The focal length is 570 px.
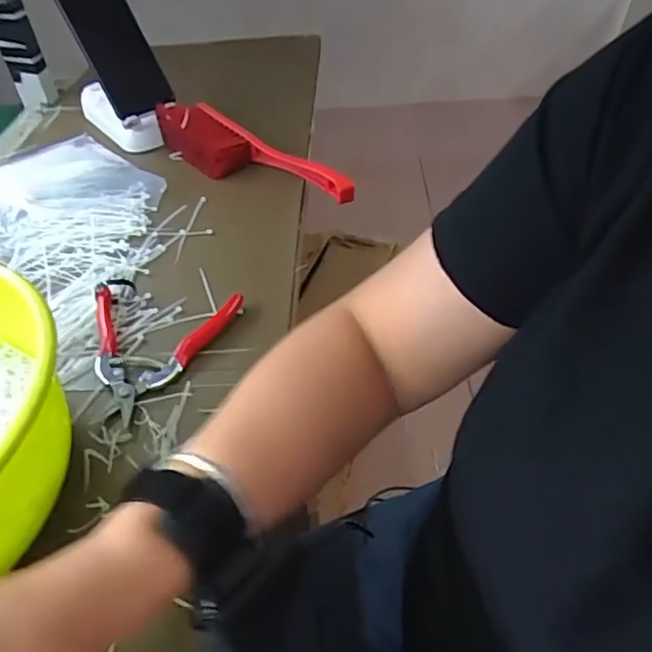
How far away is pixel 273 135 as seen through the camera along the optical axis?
4.813 feet

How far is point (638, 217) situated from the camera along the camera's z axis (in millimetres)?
209

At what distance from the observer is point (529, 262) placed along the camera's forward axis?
10.41 inches

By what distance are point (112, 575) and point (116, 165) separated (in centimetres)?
55.1

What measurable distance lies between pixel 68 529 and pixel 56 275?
0.28 metres

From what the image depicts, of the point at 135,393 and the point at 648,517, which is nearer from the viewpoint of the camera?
the point at 648,517

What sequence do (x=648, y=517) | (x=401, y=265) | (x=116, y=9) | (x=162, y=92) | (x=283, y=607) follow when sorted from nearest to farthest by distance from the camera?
(x=648, y=517)
(x=401, y=265)
(x=283, y=607)
(x=116, y=9)
(x=162, y=92)

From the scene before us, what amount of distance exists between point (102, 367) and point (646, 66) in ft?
1.33

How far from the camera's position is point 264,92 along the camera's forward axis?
1270 mm

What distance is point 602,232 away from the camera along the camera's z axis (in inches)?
8.77

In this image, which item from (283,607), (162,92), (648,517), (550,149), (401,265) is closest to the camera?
(648,517)

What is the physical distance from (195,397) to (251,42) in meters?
0.87

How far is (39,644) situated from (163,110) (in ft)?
2.07

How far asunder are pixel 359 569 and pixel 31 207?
521mm

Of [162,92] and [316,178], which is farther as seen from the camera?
[162,92]

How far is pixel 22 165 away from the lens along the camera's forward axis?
0.66m

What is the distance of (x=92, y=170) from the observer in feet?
2.17

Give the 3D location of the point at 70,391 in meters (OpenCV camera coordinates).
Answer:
(-0.203, 0.052, 0.449)

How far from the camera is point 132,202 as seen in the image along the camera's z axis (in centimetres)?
63.3

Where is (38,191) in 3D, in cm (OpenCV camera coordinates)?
(-32.6, -15.2, 64.0)

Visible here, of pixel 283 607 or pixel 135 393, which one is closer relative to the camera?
pixel 135 393

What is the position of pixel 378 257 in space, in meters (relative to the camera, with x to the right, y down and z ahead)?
(0.113, -0.148, 1.220)

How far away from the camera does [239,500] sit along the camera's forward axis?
0.920ft
